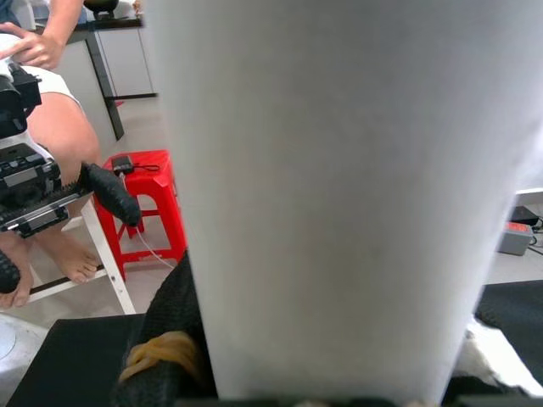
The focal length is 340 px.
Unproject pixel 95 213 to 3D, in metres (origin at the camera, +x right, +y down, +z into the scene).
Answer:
(-0.453, 0.032, 0.869)

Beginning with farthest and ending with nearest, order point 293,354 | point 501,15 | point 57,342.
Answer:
1. point 57,342
2. point 293,354
3. point 501,15

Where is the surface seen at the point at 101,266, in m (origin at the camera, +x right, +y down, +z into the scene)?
(-0.466, 0.180, 0.924)

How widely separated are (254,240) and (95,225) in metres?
0.935

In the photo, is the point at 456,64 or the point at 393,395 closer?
the point at 456,64

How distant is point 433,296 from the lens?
5.6 centimetres

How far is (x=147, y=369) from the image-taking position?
0.216 ft

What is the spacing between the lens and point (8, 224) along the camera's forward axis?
10.26 inches

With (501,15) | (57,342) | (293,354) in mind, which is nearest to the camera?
(501,15)

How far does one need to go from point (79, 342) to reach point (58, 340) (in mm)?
17

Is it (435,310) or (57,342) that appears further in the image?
(57,342)

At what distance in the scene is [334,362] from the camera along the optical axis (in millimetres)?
62

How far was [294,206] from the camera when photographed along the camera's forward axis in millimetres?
50

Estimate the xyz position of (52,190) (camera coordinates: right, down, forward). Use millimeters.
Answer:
(-182, -9, 280)

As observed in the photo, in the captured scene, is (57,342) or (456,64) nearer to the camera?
(456,64)

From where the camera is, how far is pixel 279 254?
0.053 m

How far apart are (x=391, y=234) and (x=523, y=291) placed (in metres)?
0.278

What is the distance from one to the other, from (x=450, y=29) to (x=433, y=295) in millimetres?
39

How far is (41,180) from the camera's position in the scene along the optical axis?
271 millimetres

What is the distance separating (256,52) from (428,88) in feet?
0.073

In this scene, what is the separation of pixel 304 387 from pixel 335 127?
50 millimetres

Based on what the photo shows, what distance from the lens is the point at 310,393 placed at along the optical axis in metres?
0.066

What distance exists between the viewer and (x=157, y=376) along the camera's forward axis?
65mm
